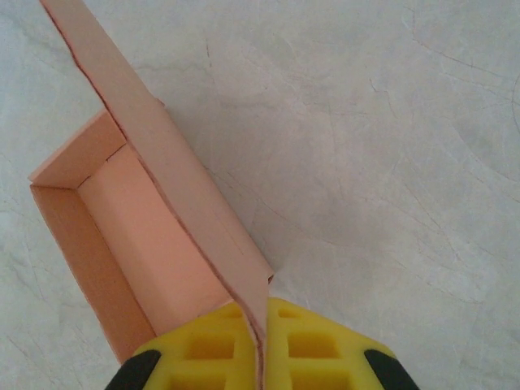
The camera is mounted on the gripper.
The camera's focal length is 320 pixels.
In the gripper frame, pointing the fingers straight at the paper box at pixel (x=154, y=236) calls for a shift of 7.8 cm to the left and 6.0 cm down.
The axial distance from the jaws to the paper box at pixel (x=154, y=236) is 13.2 cm.
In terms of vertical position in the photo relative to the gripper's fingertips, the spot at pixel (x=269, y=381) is further down.
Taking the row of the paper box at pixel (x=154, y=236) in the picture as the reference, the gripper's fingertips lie below it.
